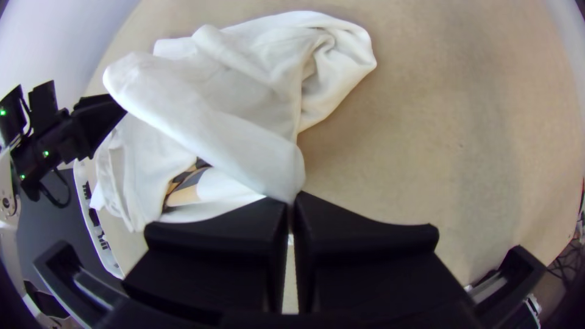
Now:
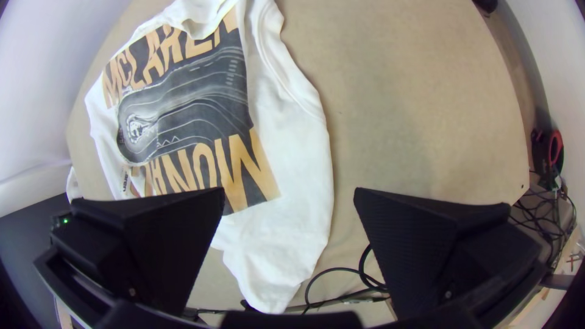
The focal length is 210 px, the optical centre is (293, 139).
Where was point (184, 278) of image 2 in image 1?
on the gripper
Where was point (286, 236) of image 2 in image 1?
hidden
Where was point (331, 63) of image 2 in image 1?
[457, 79]
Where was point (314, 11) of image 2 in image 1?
[435, 7]
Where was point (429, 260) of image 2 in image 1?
on the gripper
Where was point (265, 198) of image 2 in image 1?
hidden
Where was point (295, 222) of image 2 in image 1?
hidden
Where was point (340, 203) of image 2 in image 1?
hidden
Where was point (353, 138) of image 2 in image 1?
[467, 181]
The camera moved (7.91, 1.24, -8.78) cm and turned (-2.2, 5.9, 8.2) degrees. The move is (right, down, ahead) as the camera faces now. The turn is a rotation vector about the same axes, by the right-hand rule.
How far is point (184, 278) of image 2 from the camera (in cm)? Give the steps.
Same point in image 1: it moves with the camera, so can't triangulate
Estimated depth ≈ 6.1 cm
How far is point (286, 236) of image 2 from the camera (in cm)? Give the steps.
Same point in image 1: hidden, so can't triangulate
Estimated depth ≈ 26.8 cm
